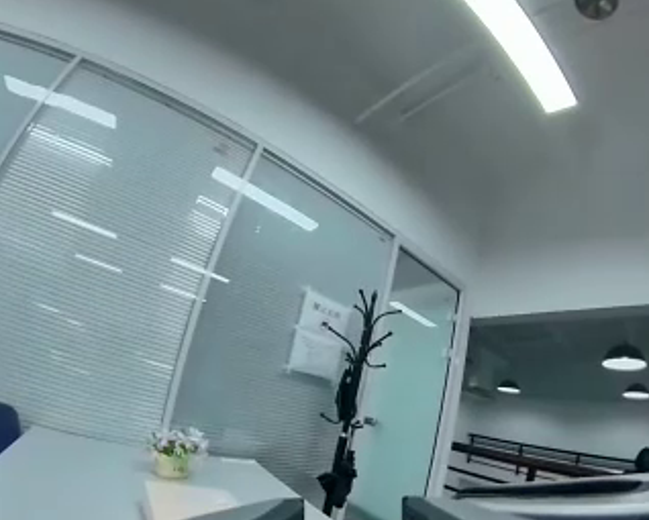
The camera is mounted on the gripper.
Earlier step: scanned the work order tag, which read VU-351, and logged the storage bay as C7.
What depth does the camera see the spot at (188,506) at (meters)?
0.52 m
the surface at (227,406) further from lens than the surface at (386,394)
no
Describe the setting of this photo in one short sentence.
It is an indoor office space with glass partitions.
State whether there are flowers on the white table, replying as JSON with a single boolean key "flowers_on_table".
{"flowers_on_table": true}
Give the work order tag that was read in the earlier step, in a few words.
VU-351
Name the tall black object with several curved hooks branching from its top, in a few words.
A coat rack
